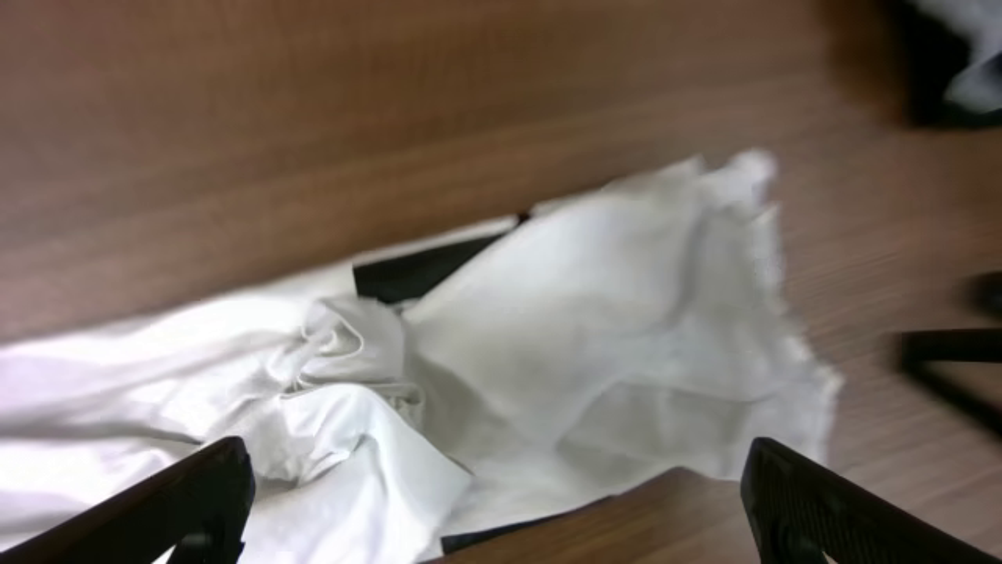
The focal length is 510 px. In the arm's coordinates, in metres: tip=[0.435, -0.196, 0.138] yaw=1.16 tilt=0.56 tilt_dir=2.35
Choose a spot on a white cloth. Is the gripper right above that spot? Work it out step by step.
White cloth: pixel (600, 359)
Where the gripper would land: (429, 372)
Gap right in the picture ≈ 0.085 m
Gap up in the picture ≈ 0.005 m
Picture right, in the arm's axes = (cos(yaw), sin(yaw)) = (cos(1.16), sin(1.16)) = (0.399, 0.917)
Picture up, in the arm's axes = (-sin(yaw), cos(yaw)) = (-0.917, 0.399)
Move = gap right · picture right + gap up · picture up = 0.085 · (0.399, 0.917) + 0.005 · (-0.917, 0.399) = (0.029, 0.080) m
Goal = tip + move = (0.435, -0.196) + (0.029, 0.080) = (0.464, -0.116) m
Length of the move = √(0.029² + 0.080²) = 0.085 m
Lined up (within 0.02 m)? 0.085 ≥ 0.02, so no
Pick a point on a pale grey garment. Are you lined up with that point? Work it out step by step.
Pale grey garment: pixel (973, 93)
Where the gripper would land: (429, 372)
Gap right in the picture ≈ 0.294 m
Gap up in the picture ≈ 0.151 m
Picture right, in the arm's axes = (cos(yaw), sin(yaw)) = (cos(1.16), sin(1.16)) = (0.399, 0.917)
Picture up, in the arm's axes = (-sin(yaw), cos(yaw)) = (-0.917, 0.399)
Move = gap right · picture right + gap up · picture up = 0.294 · (0.399, 0.917) + 0.151 · (-0.917, 0.399) = (-0.021, 0.330) m
Goal = tip + move = (0.435, -0.196) + (-0.021, 0.330) = (0.414, 0.134) m
Length of the move = √((-0.021)² + 0.330²) = 0.331 m
Lined up (within 0.02 m)? 0.331 ≥ 0.02, so no
